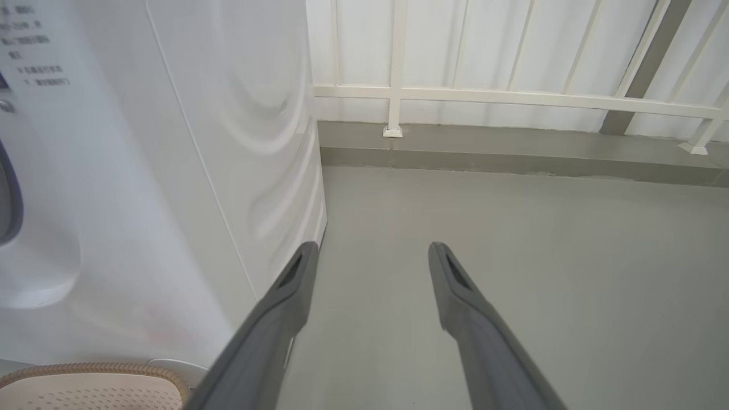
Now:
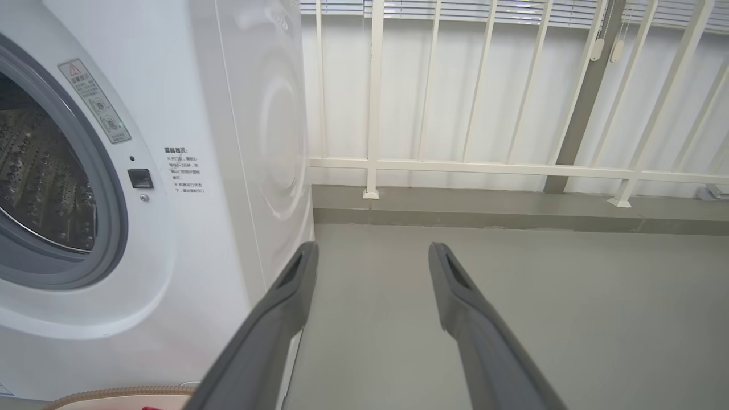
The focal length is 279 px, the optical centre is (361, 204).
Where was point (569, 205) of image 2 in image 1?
[630, 150]
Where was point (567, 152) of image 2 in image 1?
[640, 82]
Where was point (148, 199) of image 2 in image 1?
[12, 108]
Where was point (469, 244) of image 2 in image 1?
[509, 192]
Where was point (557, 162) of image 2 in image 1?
[627, 93]
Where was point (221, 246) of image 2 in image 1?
[135, 190]
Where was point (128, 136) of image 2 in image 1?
out of view
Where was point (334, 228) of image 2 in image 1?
[347, 171]
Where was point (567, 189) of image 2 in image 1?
[629, 130]
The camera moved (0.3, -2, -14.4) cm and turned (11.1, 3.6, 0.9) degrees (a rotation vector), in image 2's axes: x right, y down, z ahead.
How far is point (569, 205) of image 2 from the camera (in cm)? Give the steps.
Same point in image 1: (630, 150)
Lens distortion: too large to triangulate
Estimated depth ≈ 111.8 cm
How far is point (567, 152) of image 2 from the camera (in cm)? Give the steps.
Same point in image 1: (640, 82)
Lens distortion: too large to triangulate
Estimated depth ≈ 111.3 cm
